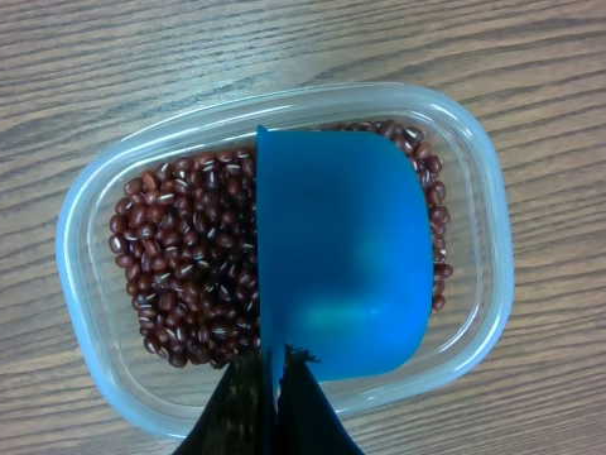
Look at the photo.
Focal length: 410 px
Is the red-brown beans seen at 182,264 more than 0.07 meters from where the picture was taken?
yes
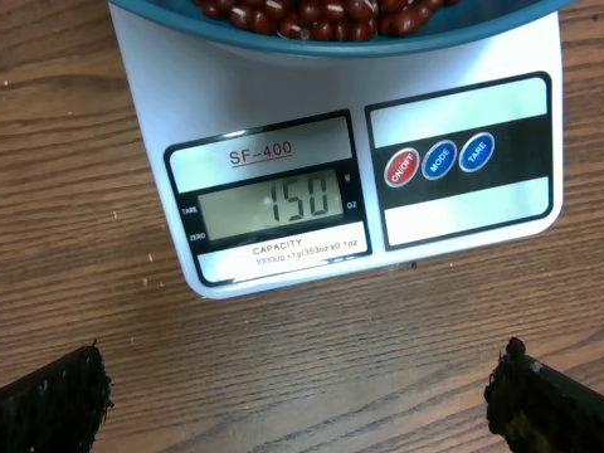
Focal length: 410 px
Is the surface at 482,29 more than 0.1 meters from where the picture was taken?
no
